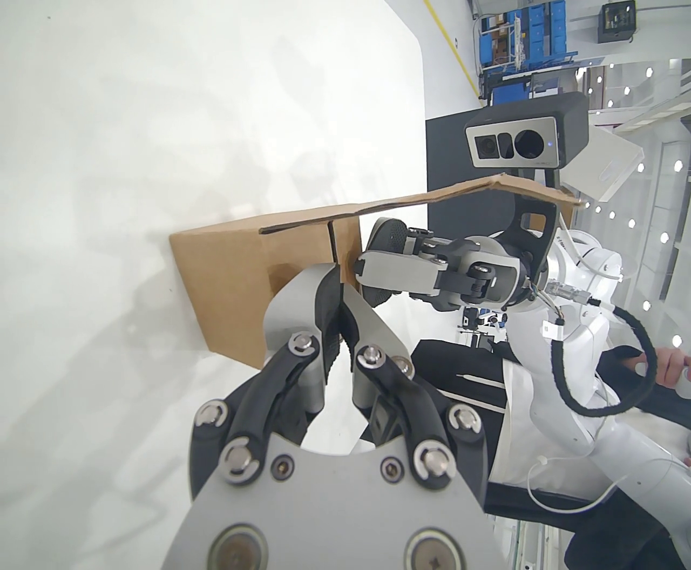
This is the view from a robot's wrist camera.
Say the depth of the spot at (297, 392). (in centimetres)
8.2 cm.
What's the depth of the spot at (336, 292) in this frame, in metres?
0.117 m.
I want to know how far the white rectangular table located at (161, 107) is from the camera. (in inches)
5.4 in.
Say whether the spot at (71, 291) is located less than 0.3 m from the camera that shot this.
Yes.
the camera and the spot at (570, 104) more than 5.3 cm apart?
Yes.
